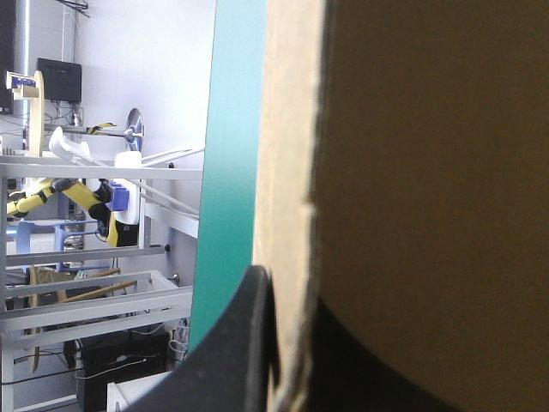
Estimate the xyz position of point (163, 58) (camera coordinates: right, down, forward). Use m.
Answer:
(-0.708, -0.830, 2.801)

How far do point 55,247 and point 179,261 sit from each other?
1344mm

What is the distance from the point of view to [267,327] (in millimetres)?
89

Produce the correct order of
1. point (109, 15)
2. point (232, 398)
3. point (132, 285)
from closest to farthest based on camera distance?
point (232, 398)
point (132, 285)
point (109, 15)

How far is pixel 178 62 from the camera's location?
2.62m

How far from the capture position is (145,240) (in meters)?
2.62

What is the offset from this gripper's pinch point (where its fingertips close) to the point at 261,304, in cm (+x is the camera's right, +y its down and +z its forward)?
(-0.4, -0.5, -2.7)

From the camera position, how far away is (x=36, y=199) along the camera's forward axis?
8.308ft

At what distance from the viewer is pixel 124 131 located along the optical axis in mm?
3383

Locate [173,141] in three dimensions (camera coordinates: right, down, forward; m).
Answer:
(-0.628, -0.282, 2.735)

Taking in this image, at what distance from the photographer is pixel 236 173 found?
50.9cm

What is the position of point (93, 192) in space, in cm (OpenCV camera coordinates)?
(-126.7, 5.5, 305.1)

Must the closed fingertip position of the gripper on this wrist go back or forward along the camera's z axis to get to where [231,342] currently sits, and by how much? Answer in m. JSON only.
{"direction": "back", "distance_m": 0.041}

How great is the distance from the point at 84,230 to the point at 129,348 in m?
1.72

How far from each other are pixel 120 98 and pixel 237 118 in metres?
3.30

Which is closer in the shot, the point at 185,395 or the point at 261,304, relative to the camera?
the point at 185,395

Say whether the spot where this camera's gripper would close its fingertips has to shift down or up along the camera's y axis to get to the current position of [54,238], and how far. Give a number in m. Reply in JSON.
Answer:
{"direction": "down", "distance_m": 0.370}

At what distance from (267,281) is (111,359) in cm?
214.9

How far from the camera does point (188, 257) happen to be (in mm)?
2329

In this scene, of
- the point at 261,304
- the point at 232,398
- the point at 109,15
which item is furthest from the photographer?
the point at 109,15

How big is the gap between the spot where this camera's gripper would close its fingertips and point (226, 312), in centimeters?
3.2

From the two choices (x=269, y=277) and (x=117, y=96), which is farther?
(x=117, y=96)

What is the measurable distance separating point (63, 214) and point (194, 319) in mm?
3321

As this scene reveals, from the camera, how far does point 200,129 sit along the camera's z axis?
2.40 meters

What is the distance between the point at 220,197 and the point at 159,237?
2211 millimetres

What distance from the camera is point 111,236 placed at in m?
2.90

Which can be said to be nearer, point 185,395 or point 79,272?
point 185,395
